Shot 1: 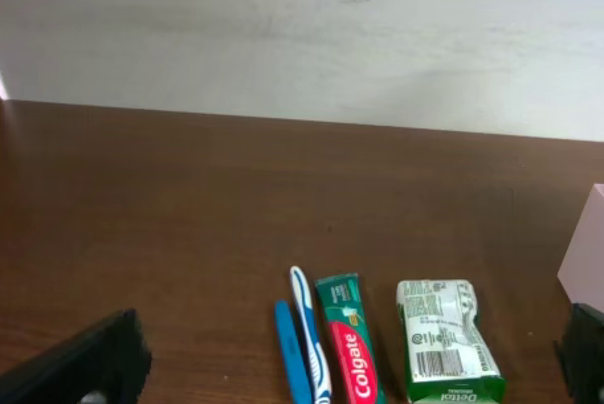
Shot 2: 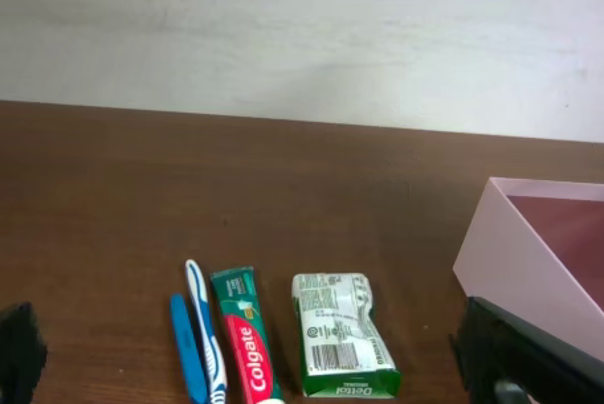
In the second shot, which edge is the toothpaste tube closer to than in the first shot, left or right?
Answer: left
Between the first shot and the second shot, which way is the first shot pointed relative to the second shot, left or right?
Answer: left
